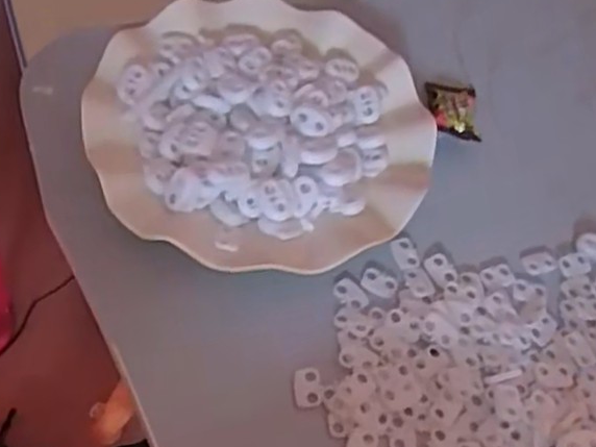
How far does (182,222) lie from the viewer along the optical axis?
1.204ft

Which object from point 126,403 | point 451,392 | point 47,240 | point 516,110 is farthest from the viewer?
point 47,240

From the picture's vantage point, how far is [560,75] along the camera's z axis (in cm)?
50.5

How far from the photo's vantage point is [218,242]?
0.37 metres

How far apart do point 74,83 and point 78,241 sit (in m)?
0.09

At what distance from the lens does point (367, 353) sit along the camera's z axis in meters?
0.36

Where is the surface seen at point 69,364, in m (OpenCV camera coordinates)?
(-0.321, 0.197, 1.062)

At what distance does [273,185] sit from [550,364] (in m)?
0.16

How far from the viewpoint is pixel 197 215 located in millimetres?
369

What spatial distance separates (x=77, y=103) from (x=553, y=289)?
27.2 centimetres

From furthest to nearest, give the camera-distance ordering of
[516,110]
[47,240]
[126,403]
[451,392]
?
[47,240], [126,403], [516,110], [451,392]

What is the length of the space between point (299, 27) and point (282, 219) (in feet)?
0.47

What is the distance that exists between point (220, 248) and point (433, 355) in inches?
4.55

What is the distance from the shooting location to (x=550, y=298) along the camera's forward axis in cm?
39.5

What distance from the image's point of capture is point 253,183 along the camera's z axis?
37.6cm

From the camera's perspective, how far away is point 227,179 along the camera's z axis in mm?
371

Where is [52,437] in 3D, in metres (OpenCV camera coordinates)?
(-0.329, 0.286, 1.017)

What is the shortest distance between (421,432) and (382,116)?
178mm

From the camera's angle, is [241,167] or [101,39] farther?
[101,39]

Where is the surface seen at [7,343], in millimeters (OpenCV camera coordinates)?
(-410, 169, 1068)

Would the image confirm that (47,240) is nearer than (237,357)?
No

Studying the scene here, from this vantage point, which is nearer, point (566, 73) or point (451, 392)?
point (451, 392)

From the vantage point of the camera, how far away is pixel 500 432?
0.35m
